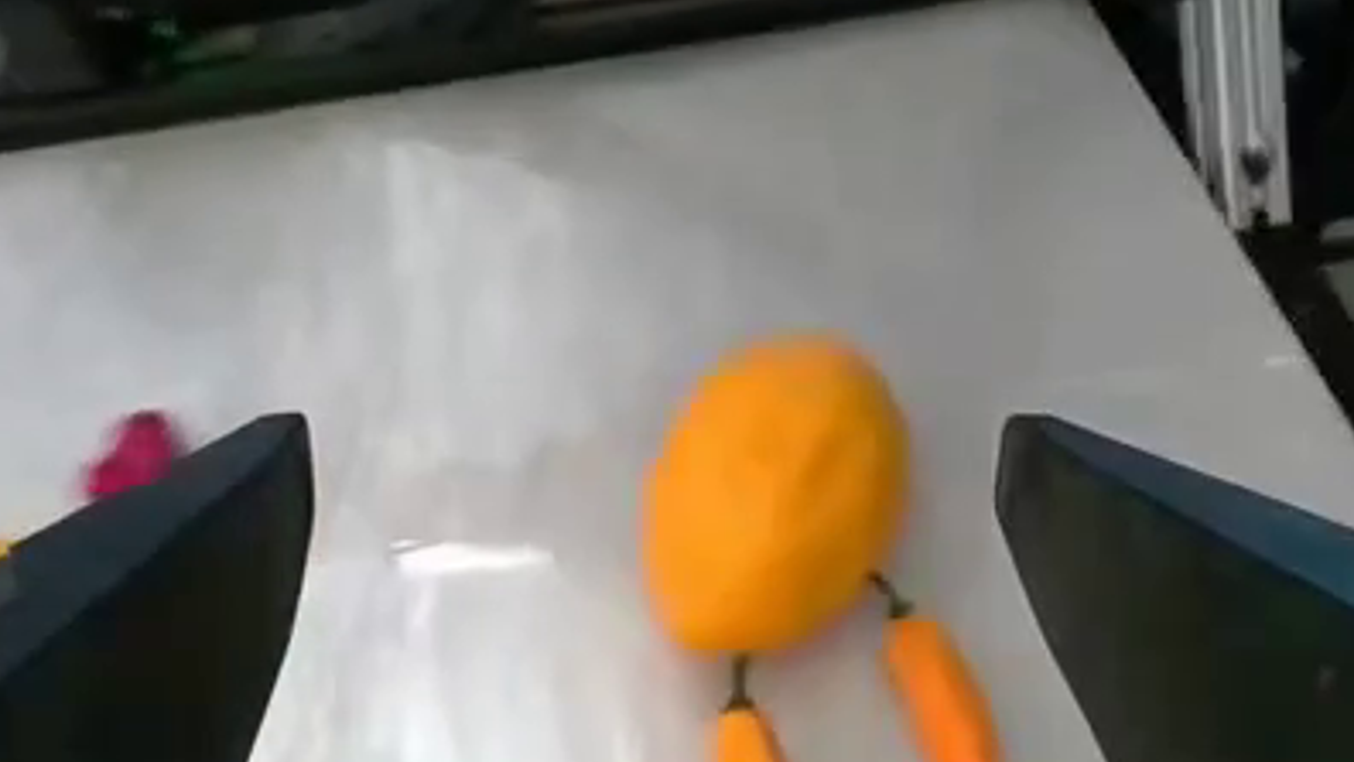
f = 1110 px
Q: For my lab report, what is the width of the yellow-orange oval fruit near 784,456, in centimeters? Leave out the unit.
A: 5.6
